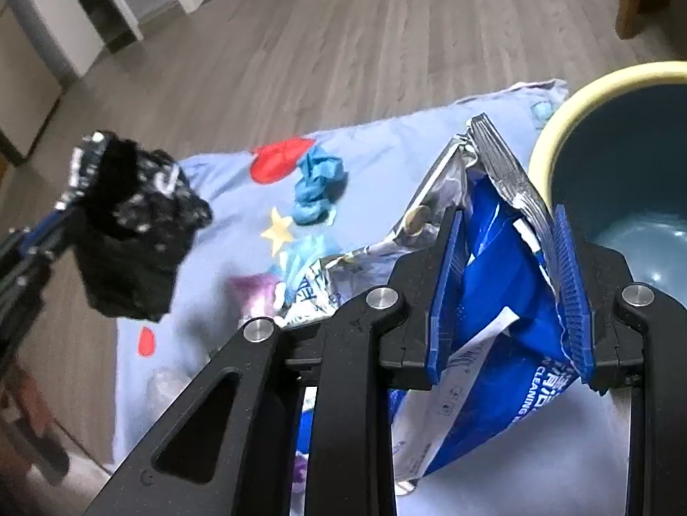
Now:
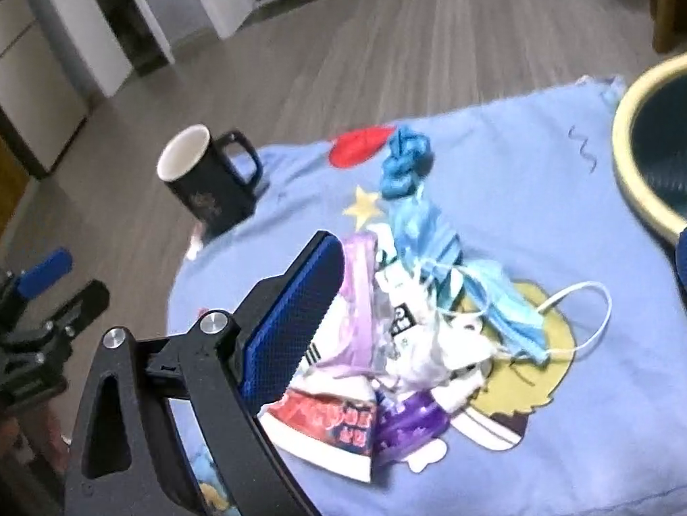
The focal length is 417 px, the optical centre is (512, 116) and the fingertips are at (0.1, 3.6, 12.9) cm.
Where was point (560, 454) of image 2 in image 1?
[451, 506]
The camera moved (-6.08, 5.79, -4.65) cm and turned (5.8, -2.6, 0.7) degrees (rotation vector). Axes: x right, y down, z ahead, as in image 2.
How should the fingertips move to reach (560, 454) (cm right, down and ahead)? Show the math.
Match in image 1: (451, 506)
Lens distortion: too large to triangulate
Estimated depth ≈ 20.4 cm
Right of the camera ≈ 3.1 cm
Down from the camera ≈ 22.0 cm
From the fingertips = (right, down, depth) - fingertips = (3.1, 22.0, 20.4) - (0.1, 3.6, 12.9) = (3.0, 18.4, 7.5) cm
Between the fingers? no
